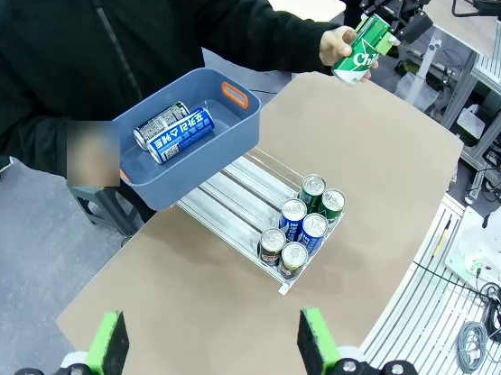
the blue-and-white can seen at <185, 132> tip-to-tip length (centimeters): 13.3
